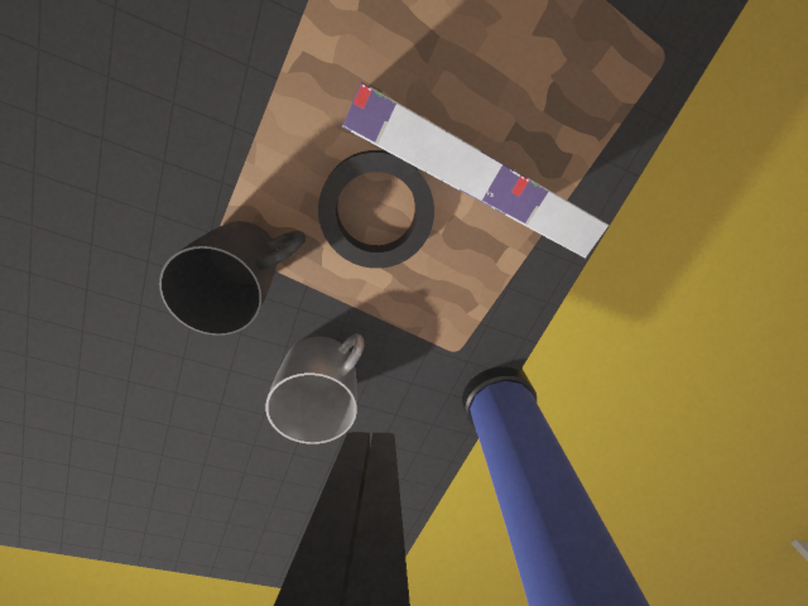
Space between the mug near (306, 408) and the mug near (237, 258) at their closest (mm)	71
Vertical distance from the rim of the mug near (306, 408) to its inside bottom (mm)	73
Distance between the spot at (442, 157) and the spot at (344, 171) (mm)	136
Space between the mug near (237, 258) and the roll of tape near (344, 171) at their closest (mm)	18
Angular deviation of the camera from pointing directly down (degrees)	26
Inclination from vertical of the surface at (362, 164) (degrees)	90
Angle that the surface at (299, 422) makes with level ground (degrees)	88
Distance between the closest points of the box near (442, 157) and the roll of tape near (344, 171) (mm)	8
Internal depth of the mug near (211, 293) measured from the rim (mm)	93
